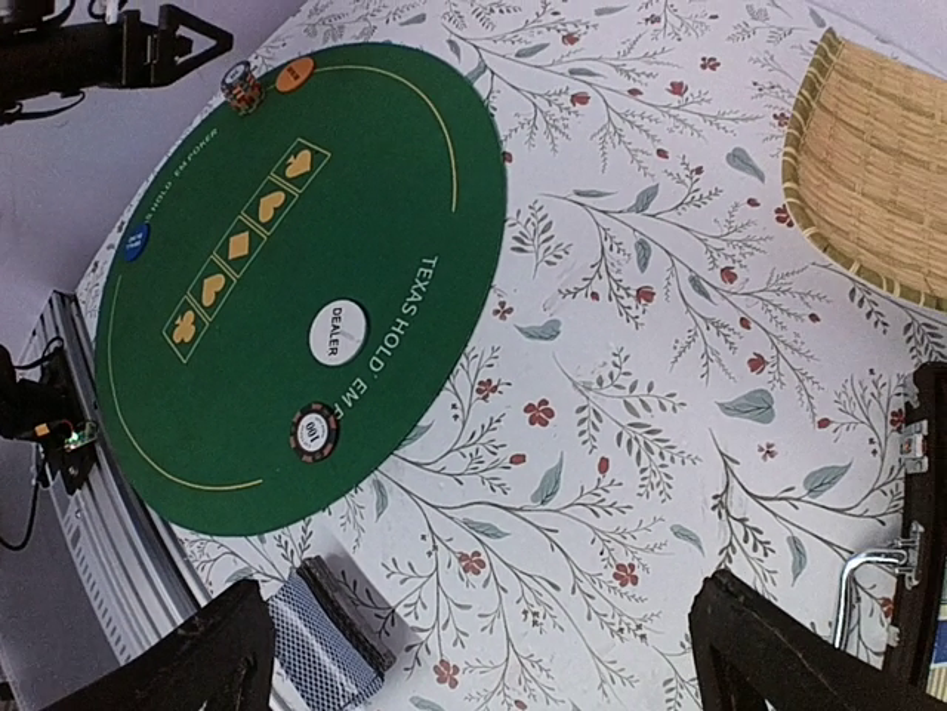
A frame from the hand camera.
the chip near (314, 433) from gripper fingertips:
261 mm.
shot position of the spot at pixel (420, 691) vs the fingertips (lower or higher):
Lower.
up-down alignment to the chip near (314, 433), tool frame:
Down by 103 mm.
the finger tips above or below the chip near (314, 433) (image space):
Below.
